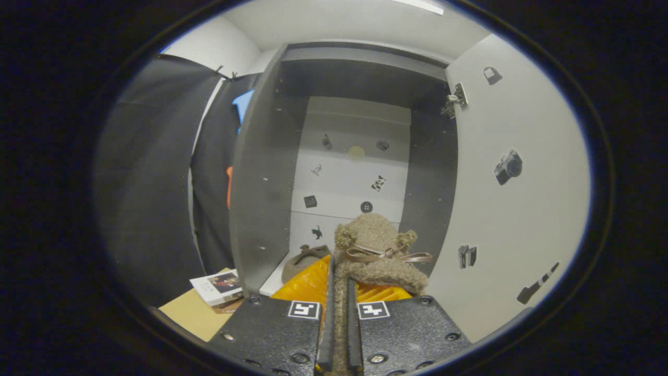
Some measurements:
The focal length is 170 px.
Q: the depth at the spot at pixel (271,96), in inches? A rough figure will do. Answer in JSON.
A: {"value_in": 10}
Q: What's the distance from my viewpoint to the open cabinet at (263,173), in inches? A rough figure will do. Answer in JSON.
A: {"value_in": 12}
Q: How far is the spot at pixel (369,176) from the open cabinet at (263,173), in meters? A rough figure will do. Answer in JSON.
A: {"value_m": 0.32}
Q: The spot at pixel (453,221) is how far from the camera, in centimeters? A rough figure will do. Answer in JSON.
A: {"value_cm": 23}
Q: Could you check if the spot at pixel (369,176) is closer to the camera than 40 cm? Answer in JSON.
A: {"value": false}
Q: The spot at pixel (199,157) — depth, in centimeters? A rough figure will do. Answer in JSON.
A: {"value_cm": 65}
